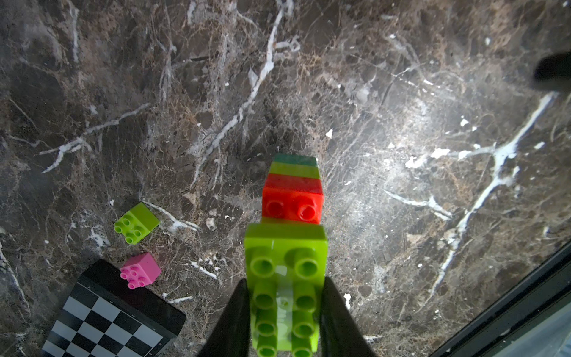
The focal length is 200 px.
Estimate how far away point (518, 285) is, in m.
0.22
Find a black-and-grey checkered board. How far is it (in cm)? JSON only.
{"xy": [94, 329], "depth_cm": 28.1}
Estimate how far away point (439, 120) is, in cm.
17.2
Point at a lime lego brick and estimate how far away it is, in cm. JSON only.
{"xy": [137, 222], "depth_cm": 22.1}
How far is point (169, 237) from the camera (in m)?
0.25
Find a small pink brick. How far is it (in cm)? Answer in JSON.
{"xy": [139, 269], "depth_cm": 24.6}
